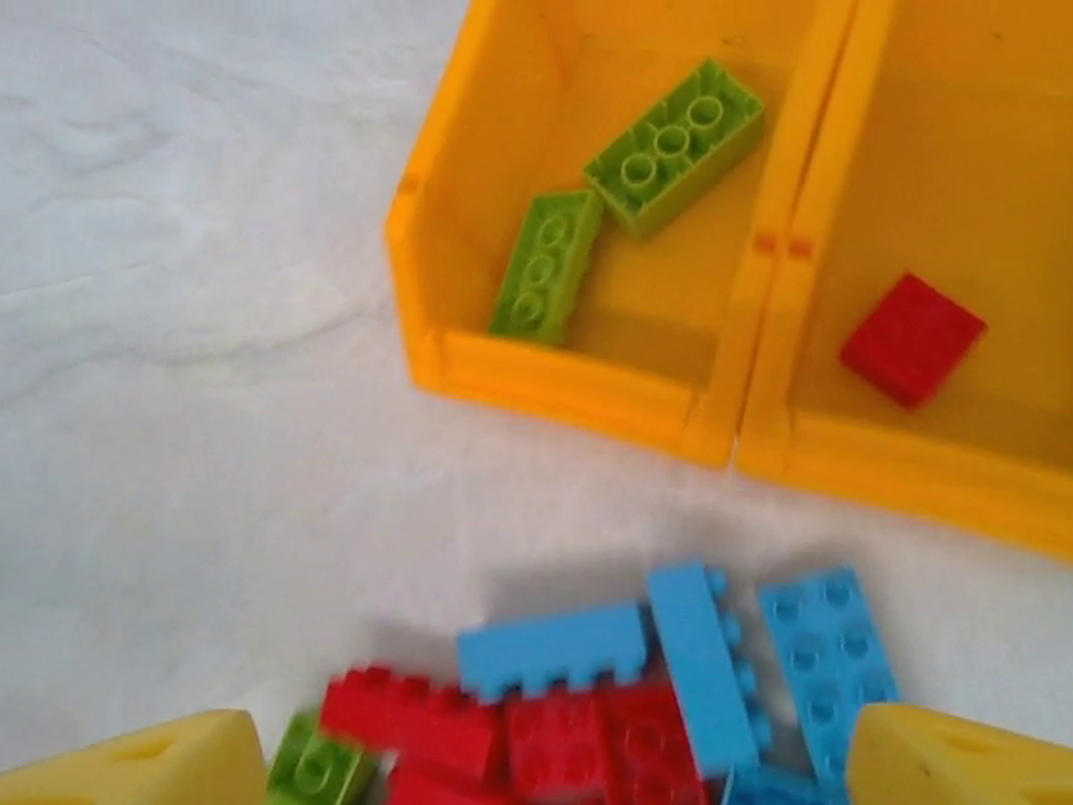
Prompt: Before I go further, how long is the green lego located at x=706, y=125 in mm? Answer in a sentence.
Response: It comes to about 66mm.

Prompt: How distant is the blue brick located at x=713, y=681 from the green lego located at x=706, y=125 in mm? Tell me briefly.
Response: Looks like 202mm.

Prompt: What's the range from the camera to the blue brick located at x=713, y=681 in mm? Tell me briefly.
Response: Maybe 233mm.

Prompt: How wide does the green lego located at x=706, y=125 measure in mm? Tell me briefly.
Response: Something like 36mm.

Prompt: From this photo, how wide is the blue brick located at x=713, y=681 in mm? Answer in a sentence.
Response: I'd put it at 21mm.

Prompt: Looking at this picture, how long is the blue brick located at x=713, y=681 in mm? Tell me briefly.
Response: Somewhere around 62mm.

